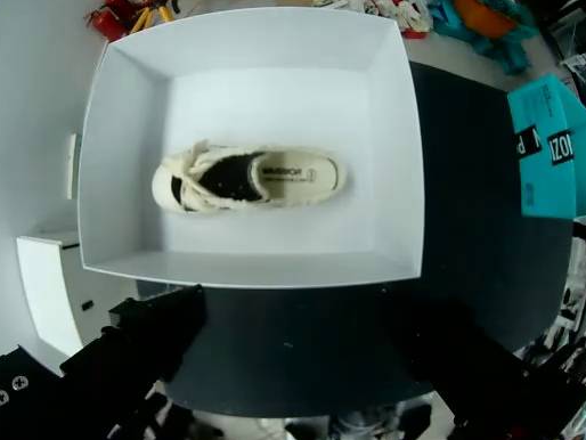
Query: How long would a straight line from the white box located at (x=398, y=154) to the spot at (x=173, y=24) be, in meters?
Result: 0.32 m
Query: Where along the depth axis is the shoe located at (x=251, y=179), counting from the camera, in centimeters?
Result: 26 cm
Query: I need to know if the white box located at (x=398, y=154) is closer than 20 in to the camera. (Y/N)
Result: Y
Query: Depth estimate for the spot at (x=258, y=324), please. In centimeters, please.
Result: 35 cm
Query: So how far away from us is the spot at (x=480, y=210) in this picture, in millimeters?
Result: 352 mm
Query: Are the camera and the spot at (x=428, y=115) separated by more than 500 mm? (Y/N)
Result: N
